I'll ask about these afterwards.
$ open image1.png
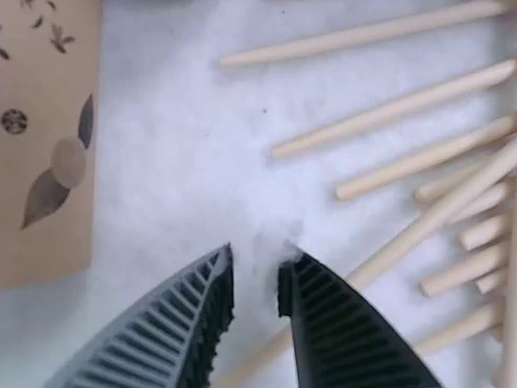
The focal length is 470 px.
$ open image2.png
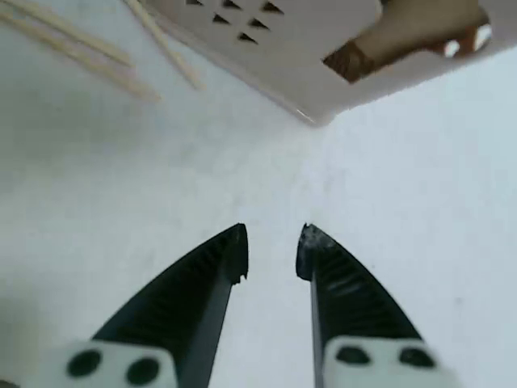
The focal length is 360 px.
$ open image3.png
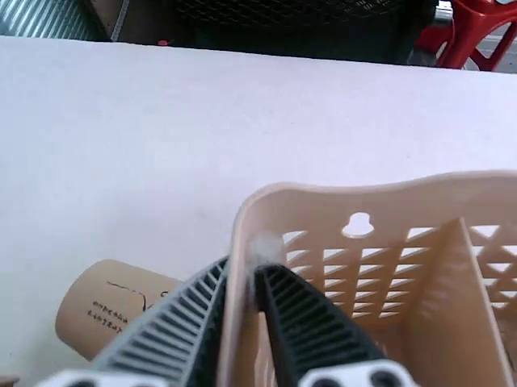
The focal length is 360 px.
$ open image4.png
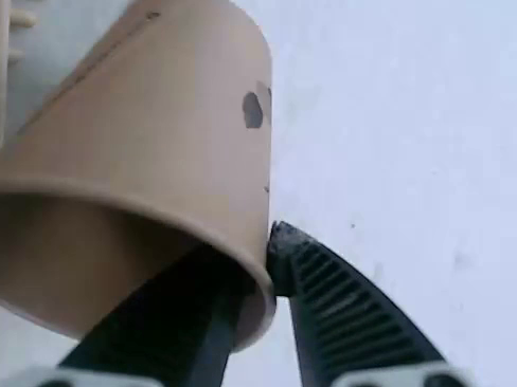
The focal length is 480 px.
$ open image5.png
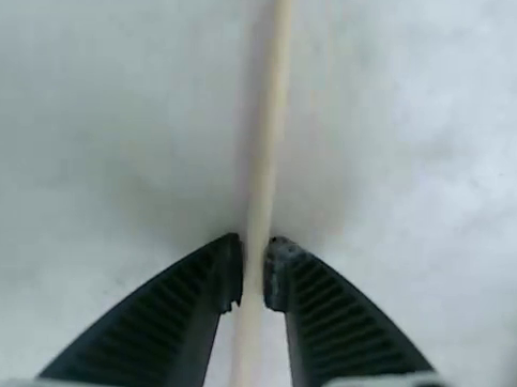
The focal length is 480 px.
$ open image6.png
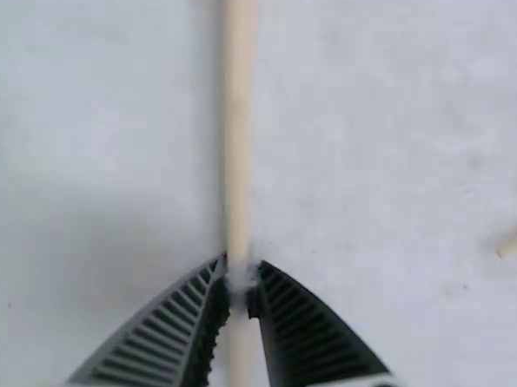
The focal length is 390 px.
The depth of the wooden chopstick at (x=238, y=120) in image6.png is 4.2 in.
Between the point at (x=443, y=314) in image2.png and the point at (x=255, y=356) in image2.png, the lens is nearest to the point at (x=255, y=356) in image2.png.
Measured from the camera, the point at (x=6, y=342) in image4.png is 6.8 in away.
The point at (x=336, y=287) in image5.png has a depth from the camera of 4.4 in.
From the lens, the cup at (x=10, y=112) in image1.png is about 4.1 in away.
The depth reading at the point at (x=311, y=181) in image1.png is 5.5 in.
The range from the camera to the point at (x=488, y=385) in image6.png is 6.2 in.
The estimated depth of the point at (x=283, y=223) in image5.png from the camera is 5.6 in.
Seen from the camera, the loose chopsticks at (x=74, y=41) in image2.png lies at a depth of 7.8 in.
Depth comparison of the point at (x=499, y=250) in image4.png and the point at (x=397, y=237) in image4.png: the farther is the point at (x=499, y=250) in image4.png.
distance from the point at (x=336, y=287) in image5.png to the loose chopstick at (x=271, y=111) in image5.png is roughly 2.0 in
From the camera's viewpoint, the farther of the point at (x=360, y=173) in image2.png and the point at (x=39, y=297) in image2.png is the point at (x=360, y=173) in image2.png.
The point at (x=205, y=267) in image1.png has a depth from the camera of 4.8 in.
